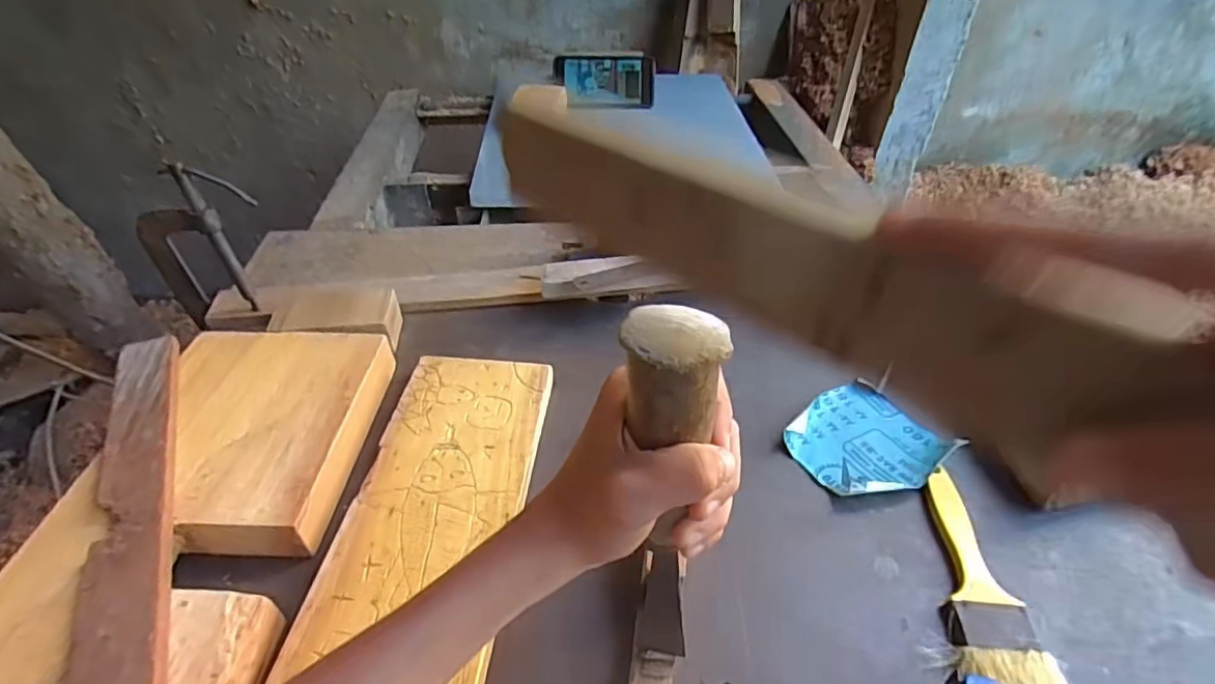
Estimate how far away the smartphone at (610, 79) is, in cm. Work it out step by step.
Edges: (553, 75), (655, 75)
Real size across the view ≈ 16.5 cm
Size in the image = 655 − 553 = 102 px
Focal length ≈ 600 px
Depth = focal length × real size / size in the image = 600 × 16.5 / 102 = 97.1 cm
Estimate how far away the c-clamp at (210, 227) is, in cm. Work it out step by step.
Edges: (201, 170), (201, 330)
Real size across the view ≈ 14.3 cm
Size in the image = 330 − 170 = 160 px
Depth = focal length × real size / size in the image = 600 × 14.3 / 160 = 53.6 cm
